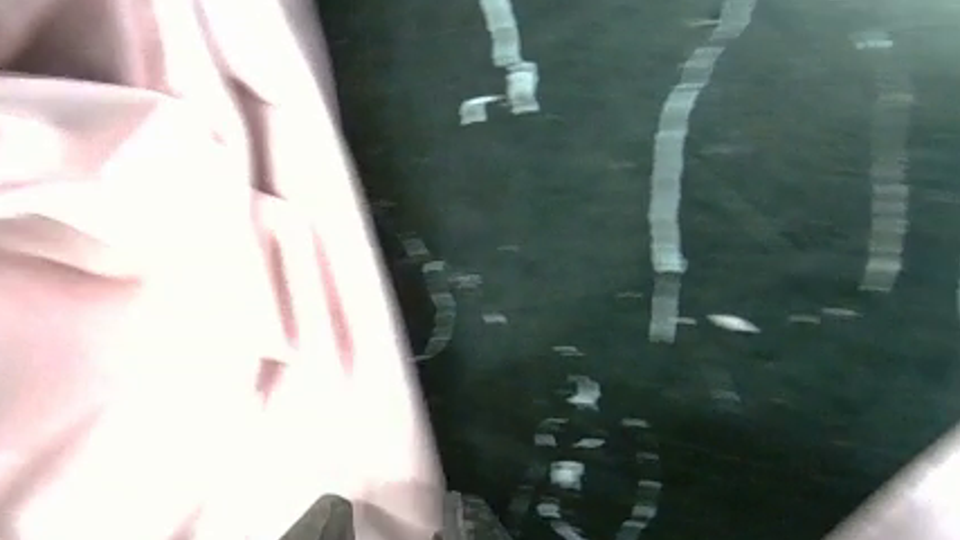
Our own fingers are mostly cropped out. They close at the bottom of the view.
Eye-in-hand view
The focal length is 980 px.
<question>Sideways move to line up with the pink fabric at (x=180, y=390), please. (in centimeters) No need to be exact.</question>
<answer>3 centimeters left</answer>
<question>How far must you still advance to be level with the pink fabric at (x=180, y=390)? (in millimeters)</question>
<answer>approximately 18 millimeters</answer>
